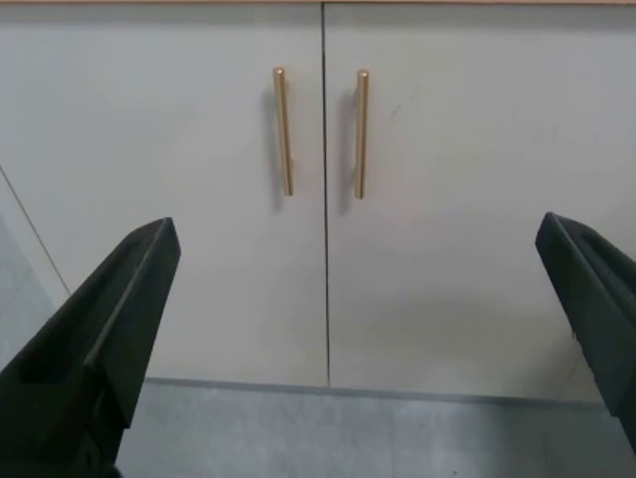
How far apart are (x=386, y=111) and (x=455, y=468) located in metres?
0.66

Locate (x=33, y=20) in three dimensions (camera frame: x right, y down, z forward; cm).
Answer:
(-27.0, -20.7, 46.8)

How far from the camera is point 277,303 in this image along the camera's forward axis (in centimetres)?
71.9

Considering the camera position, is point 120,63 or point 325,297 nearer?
point 120,63

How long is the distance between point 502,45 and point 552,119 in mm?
100

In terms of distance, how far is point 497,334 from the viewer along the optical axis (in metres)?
0.73

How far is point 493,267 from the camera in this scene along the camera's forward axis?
0.64 meters

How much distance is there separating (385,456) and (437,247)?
0.46 metres

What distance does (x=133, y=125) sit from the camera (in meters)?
0.54

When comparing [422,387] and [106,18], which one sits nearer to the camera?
[106,18]

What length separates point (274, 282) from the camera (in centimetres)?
68.9

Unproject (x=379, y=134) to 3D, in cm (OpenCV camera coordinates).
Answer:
(6.4, -11.1, 52.0)

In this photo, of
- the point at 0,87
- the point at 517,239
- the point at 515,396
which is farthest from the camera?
the point at 515,396

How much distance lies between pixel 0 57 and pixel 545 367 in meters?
0.84

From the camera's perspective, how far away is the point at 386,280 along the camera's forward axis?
67.1 cm

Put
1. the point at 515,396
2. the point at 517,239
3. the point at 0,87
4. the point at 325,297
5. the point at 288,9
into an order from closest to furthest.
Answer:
the point at 288,9 < the point at 0,87 < the point at 517,239 < the point at 325,297 < the point at 515,396

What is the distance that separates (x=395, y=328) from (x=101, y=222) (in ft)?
1.45

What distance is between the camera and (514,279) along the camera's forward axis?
652mm

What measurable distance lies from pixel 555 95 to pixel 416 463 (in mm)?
667

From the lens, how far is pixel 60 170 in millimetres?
584

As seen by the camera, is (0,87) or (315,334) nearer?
(0,87)

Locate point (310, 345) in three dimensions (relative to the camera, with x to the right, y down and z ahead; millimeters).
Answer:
(-14, 171, 783)

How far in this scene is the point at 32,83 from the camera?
1.676ft
